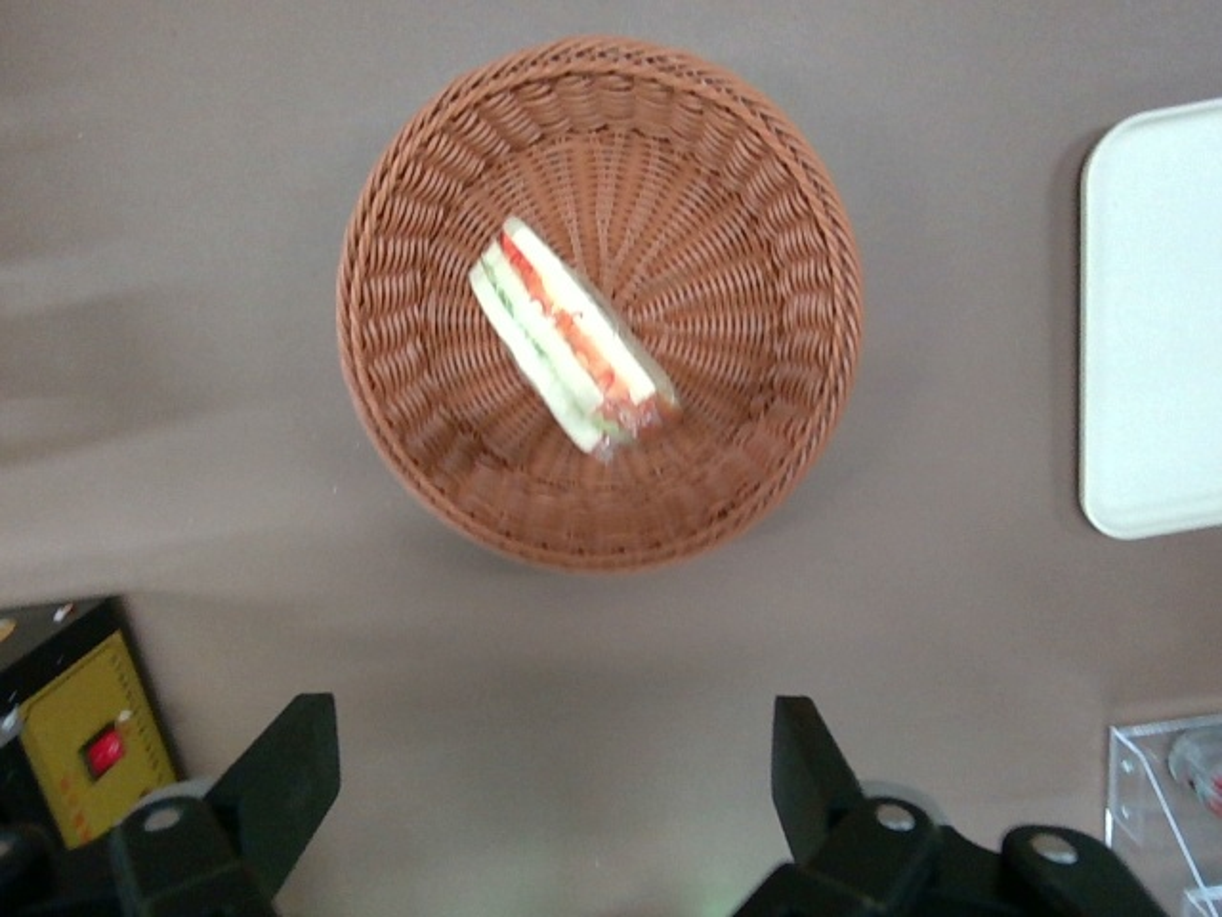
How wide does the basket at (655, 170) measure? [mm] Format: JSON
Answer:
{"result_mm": 286}
